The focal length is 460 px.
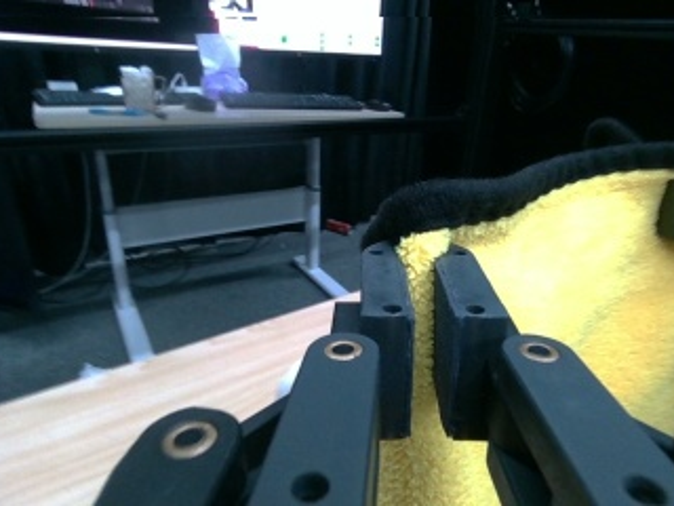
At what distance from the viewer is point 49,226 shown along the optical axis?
1.787 meters

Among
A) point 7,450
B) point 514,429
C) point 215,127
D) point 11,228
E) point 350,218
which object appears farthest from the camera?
point 350,218

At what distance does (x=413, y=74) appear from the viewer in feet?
6.908

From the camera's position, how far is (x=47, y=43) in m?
1.343

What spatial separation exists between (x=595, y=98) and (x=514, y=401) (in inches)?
53.18

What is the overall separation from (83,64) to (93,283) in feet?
2.648

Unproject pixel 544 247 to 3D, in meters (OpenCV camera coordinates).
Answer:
(0.064, -0.002, 0.137)

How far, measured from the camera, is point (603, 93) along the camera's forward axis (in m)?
1.133

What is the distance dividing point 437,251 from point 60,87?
1.648 m

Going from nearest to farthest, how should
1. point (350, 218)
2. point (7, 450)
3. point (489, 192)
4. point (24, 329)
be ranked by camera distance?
point (489, 192)
point (7, 450)
point (24, 329)
point (350, 218)

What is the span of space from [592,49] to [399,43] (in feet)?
3.639

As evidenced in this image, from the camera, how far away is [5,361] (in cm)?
141.3

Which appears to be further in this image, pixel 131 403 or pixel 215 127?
pixel 215 127

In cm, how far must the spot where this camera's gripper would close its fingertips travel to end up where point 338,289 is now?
169.6

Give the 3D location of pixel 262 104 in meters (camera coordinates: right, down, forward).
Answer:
(-0.223, -0.449, 1.395)

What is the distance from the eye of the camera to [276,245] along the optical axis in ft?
7.267

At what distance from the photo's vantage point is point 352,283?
1928 mm

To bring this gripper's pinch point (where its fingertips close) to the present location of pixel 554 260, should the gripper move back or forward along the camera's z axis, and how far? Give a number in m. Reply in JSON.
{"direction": "forward", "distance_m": 0.029}

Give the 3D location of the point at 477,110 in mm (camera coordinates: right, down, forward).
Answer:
(440, -445, 1399)

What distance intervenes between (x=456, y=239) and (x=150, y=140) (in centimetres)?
102.5

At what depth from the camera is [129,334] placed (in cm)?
149.5

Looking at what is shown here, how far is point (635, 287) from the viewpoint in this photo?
0.161 metres

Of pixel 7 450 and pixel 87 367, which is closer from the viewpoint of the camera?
pixel 7 450

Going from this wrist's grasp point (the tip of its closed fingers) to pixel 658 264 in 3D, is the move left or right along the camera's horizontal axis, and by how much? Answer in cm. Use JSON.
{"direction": "right", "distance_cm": 10.3}

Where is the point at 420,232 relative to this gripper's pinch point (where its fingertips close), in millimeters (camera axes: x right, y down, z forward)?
(2, -11, -3)

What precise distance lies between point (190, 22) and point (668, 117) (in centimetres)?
138.4

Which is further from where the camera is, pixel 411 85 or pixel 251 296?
pixel 411 85
